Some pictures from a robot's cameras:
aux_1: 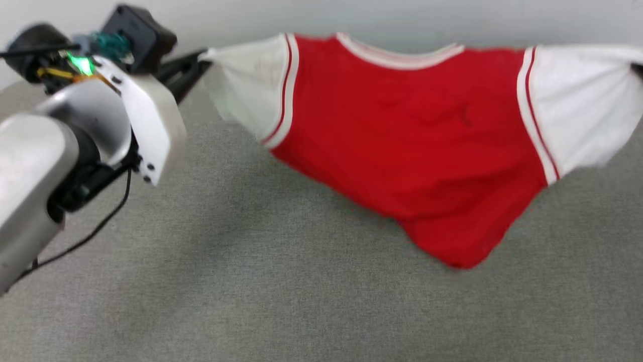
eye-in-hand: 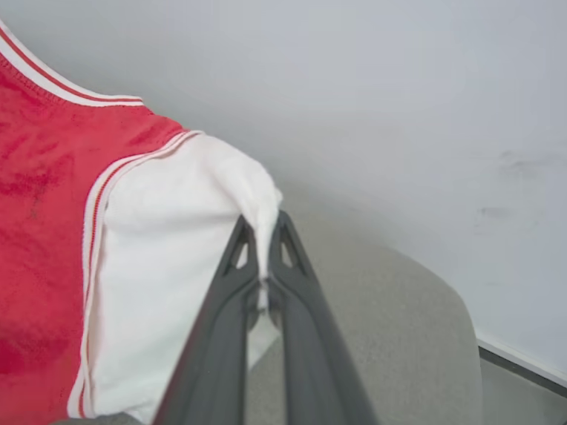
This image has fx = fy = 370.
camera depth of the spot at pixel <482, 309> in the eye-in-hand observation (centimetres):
73.5
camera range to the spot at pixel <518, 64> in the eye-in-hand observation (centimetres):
41.1
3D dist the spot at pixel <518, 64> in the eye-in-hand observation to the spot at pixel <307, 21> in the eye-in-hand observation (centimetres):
24.7
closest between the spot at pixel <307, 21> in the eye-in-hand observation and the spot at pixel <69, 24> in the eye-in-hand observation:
spot at pixel <307, 21> in the eye-in-hand observation
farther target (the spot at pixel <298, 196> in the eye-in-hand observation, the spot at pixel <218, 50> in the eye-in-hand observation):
spot at pixel <298, 196> in the eye-in-hand observation
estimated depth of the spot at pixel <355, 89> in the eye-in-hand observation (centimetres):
48.9
